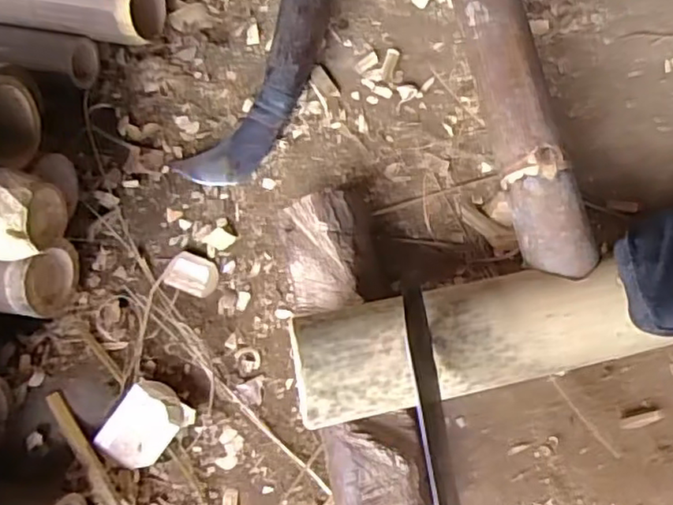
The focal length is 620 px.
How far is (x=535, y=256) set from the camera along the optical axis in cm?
45.0

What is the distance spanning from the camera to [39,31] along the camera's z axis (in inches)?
23.60

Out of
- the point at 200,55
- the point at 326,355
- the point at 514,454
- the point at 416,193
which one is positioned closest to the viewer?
the point at 326,355

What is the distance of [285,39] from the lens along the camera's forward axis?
0.567 metres

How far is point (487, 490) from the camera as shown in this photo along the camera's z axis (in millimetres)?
495

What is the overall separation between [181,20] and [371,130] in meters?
0.227

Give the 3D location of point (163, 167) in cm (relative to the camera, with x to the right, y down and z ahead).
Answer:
(-15.8, -7.9, 59.6)

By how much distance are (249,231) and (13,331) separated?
21.4 cm

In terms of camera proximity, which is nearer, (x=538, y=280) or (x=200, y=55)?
(x=538, y=280)

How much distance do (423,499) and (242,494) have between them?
5.96 inches

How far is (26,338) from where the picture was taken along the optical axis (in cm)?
56.7

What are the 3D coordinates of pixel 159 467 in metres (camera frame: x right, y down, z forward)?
(-0.143, 0.175, 0.536)

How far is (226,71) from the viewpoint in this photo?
24.14 inches

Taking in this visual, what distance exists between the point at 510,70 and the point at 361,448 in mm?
307

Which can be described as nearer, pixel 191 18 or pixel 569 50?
pixel 569 50

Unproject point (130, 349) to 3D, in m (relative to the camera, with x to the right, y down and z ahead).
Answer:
(-0.173, 0.082, 0.556)

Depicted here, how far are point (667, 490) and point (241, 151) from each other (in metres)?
0.462

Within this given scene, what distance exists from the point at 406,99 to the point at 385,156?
5.9 centimetres

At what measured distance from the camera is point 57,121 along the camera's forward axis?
61.7cm

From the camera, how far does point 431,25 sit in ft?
1.976

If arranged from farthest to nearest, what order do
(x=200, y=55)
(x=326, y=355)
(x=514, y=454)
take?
(x=200, y=55)
(x=514, y=454)
(x=326, y=355)

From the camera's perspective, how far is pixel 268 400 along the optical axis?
0.536 meters

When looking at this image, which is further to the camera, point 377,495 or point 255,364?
point 255,364
